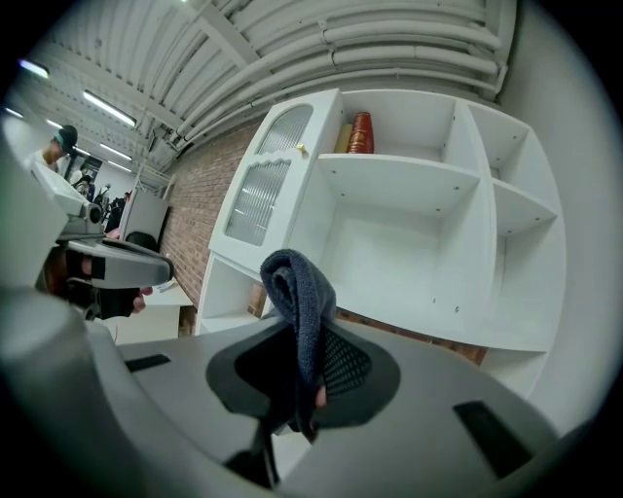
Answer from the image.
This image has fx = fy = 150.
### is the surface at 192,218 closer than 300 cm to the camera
yes

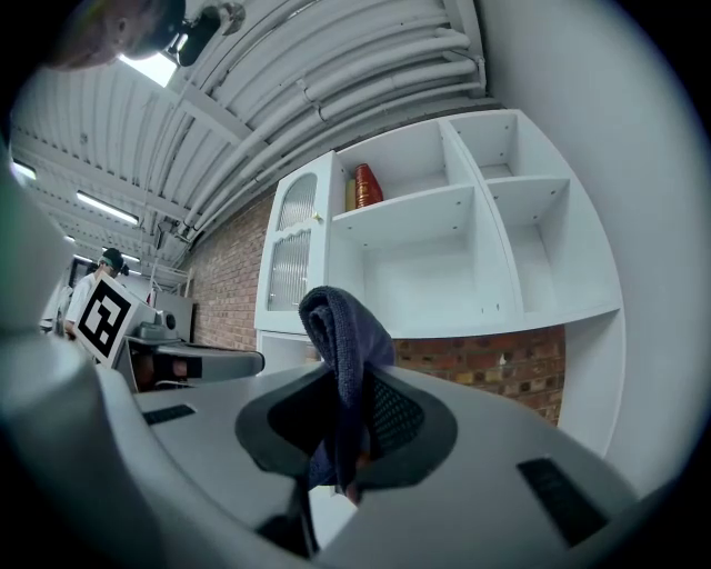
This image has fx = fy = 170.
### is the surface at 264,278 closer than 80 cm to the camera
yes

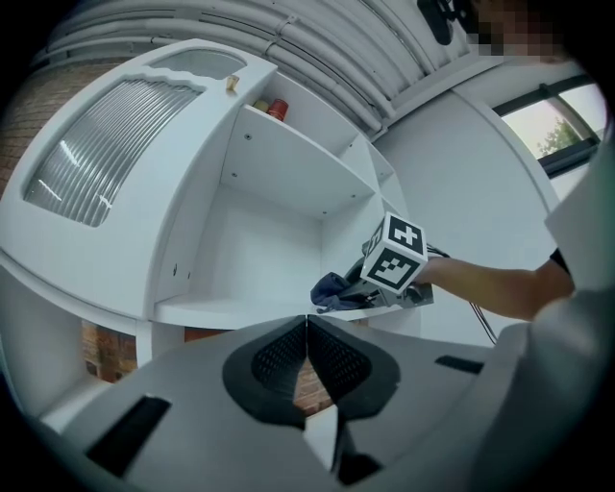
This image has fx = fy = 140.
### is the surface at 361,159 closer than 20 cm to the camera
no

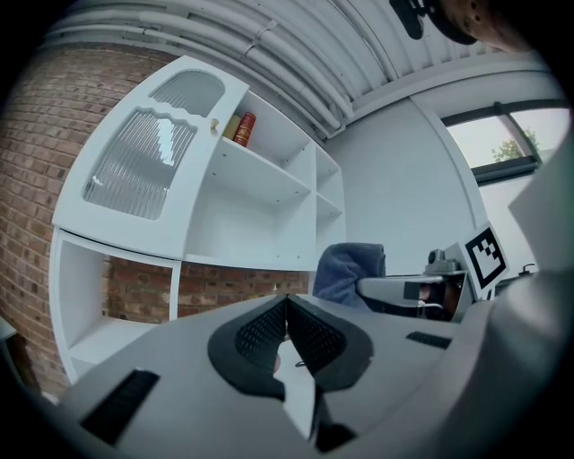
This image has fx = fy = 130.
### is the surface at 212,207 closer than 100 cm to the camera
yes

